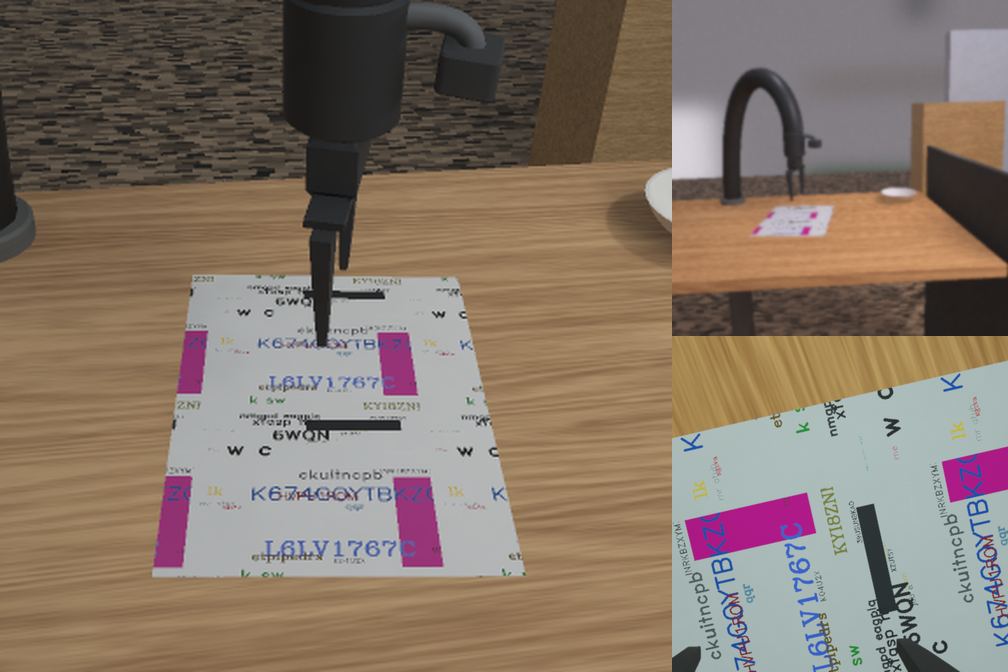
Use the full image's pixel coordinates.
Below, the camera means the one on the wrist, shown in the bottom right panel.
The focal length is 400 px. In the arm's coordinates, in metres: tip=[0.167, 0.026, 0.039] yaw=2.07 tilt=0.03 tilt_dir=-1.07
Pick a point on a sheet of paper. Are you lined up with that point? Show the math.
Sheet of paper: at (821, 535)
Going straight down, the gripper lands at: (801, 601)
Offset right in the picture ≈ 0.012 m
Offset up in the picture ≈ 0.037 m
Picture right, in the arm's axes = (cos(yaw), sin(yaw)) = (cos(2.07), sin(2.07)) = (-0.479, 0.878)
Picture up, in the arm's axes = (-sin(yaw), cos(yaw)) = (-0.878, -0.479)
Move = offset right · picture right + offset up · picture up = 0.012 · (-0.479, 0.878) + 0.037 · (-0.878, -0.479) = (-0.038, -0.007) m
Target = tip + move = (0.167, 0.026) + (-0.038, -0.007) = (0.129, 0.019) m
Length of the move = √((-0.038)² + (-0.007)²) = 0.039 m
Lined up (within 0.02 m)? 0.039 ≥ 0.02, so no
